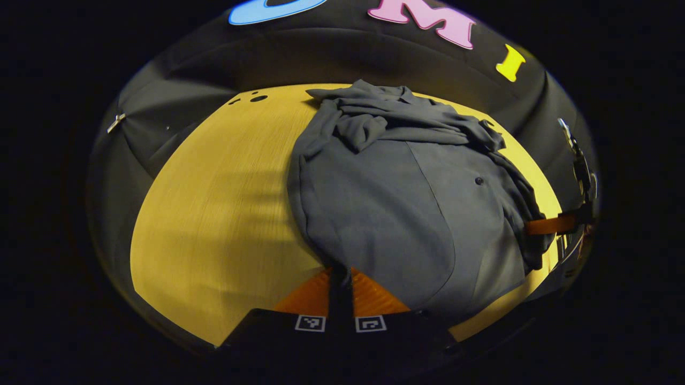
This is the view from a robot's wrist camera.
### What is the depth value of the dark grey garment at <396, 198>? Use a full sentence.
The dark grey garment at <396, 198> lies at roughly 19.0 cm from the camera.

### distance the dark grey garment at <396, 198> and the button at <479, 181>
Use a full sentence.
The vector from the dark grey garment at <396, 198> to the button at <479, 181> has a length of 16.9 cm.

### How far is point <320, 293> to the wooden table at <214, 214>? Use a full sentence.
The distance separating point <320, 293> and the wooden table at <214, 214> is roughly 16.7 cm.

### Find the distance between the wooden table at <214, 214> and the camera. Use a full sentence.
Measured from the camera, the wooden table at <214, 214> is 16.8 cm away.

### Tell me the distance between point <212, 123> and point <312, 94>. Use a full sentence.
Point <312, 94> lies at a distance from point <212, 123> of about 28.4 cm.

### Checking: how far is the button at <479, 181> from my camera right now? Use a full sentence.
The range from the camera to the button at <479, 181> is 21.7 cm.

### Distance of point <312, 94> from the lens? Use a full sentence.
The camera sees point <312, 94> at a depth of 32.1 cm.

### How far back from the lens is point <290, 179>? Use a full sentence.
Point <290, 179> lies at roughly 19.3 cm from the camera.

